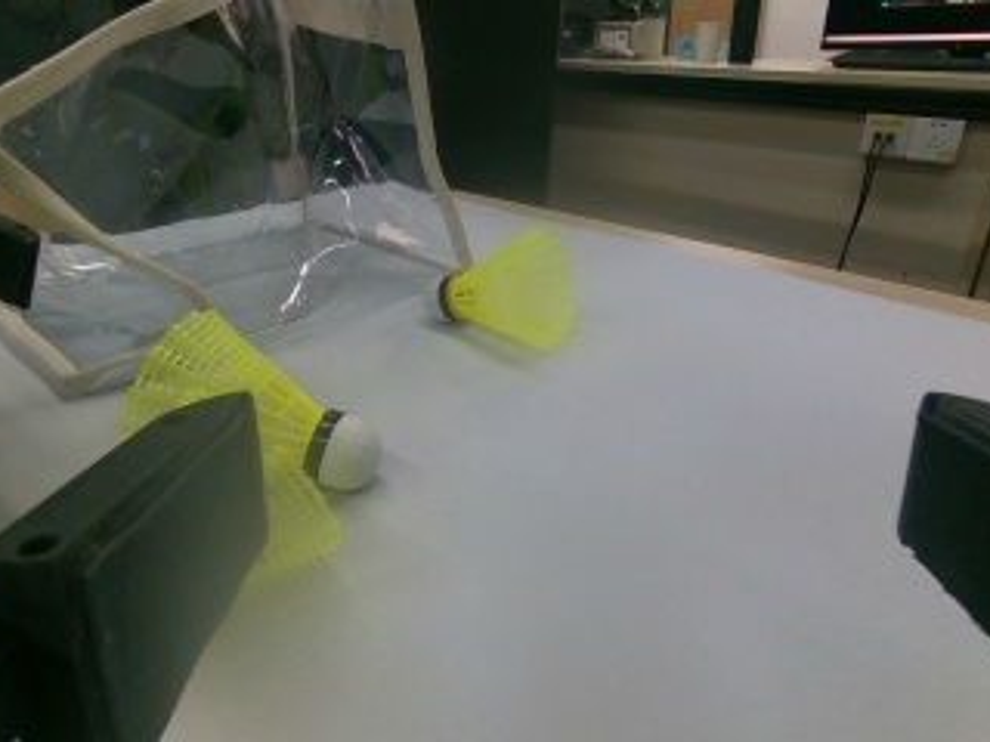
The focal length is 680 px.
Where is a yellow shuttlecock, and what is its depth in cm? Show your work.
Pixel: (512, 295)
Edge pixels: (496, 332), (527, 231)
Span in the image = sqrt((527 - 496)**2 + (332 - 231)**2) = 106 px
True span ~ 5.6 cm
Distance from the camera = focal length * true span / span in the image = 680 * 5.6 / 106 = 35.9 cm
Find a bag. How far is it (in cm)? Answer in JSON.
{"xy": [196, 131], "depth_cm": 31.8}
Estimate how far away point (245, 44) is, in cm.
31.9
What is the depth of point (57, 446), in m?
0.27
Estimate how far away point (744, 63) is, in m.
1.66
